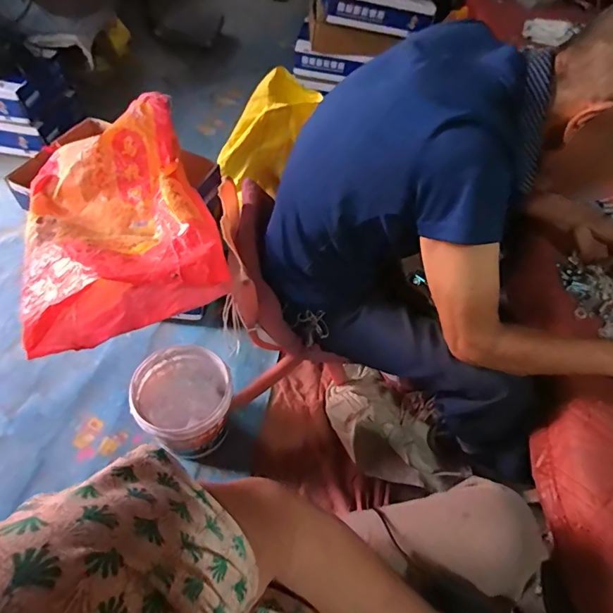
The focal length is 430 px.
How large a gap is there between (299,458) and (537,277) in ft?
2.253

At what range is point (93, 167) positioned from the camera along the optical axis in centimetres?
96.9

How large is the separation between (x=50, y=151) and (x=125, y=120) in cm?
22.6

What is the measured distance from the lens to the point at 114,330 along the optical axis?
812mm

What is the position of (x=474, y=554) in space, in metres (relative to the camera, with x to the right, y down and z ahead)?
(0.196, 0.290, 0.498)

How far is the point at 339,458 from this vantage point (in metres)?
1.055

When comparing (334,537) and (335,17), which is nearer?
(334,537)

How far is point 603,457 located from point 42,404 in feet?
3.855

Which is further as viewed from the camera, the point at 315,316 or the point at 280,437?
the point at 280,437

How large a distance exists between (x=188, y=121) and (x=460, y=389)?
162.3 cm

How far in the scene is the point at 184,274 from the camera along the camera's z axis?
2.286 ft

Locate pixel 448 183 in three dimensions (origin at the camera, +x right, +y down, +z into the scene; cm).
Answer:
(16.6, -14.4, 49.8)

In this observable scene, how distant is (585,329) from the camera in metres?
0.744

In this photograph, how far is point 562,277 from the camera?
31.74 inches

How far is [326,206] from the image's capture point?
0.644 meters

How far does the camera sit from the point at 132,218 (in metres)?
0.916

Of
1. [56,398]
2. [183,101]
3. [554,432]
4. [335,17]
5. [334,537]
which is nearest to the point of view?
[334,537]

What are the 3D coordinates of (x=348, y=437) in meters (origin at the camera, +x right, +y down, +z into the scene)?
(0.099, 0.310, 1.005)

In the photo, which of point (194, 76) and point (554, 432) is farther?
point (194, 76)

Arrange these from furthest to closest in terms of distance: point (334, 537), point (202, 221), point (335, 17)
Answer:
point (335, 17)
point (202, 221)
point (334, 537)

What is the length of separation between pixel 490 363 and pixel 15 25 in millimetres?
1910

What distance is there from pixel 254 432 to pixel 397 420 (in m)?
0.376

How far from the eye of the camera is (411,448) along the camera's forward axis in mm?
1048
